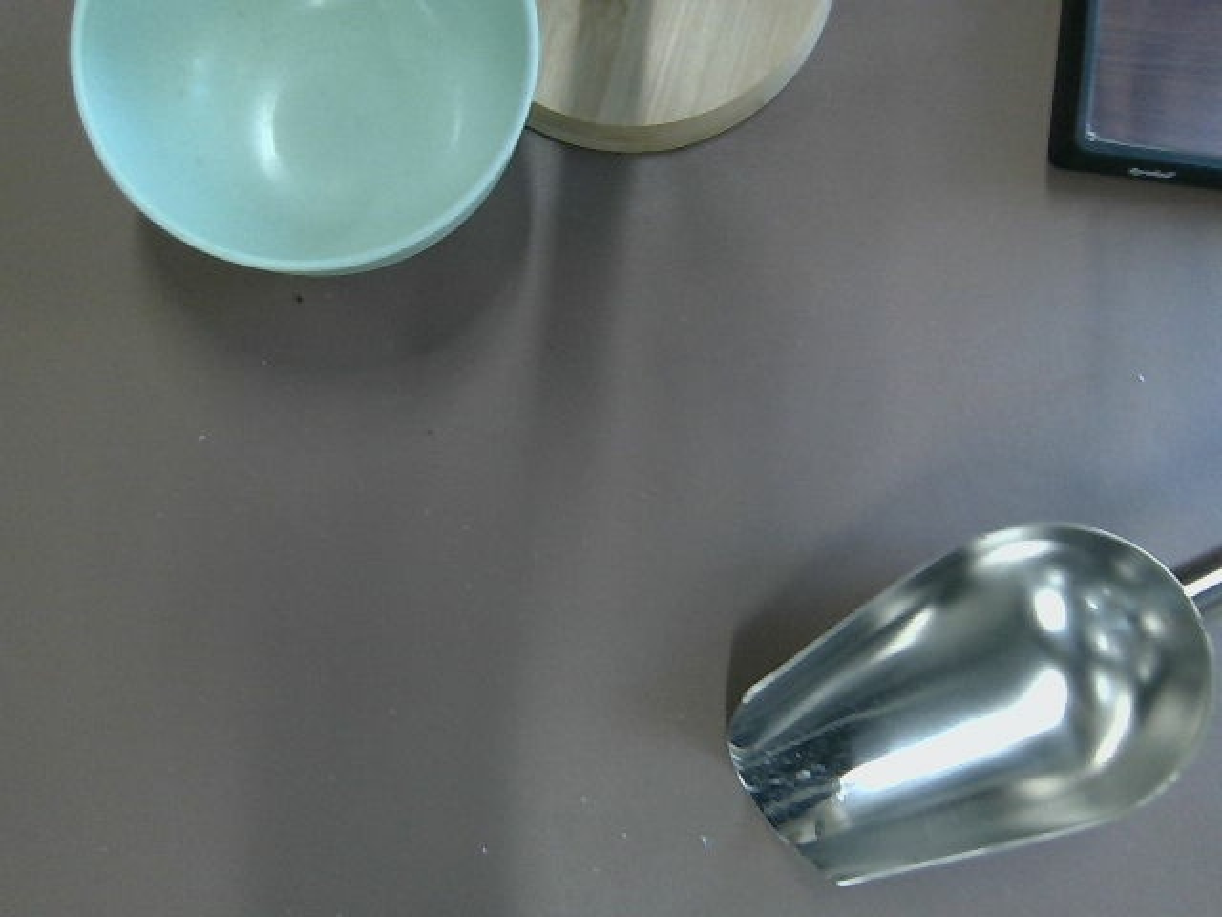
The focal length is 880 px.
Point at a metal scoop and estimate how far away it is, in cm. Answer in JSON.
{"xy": [1020, 692], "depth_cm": 28.4}
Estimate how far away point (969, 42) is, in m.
0.324
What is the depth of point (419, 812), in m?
0.302
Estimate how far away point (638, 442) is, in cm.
31.2
